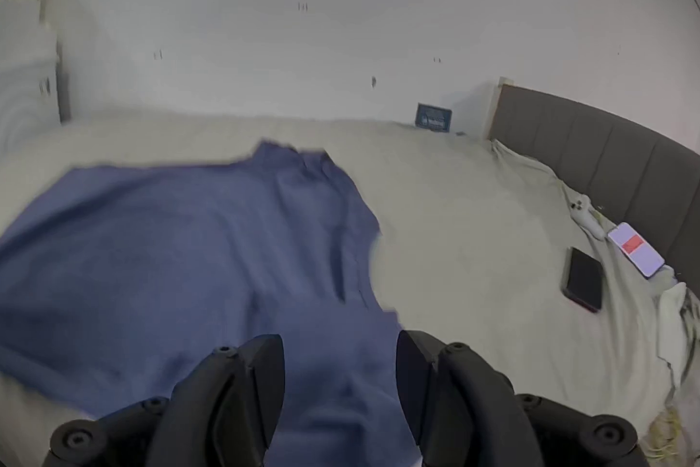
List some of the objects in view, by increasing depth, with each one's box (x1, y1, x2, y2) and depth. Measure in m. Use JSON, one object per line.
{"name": "white game controller", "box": [570, 195, 605, 241], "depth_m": 0.509}
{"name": "dark blue box", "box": [415, 104, 452, 132], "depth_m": 1.202}

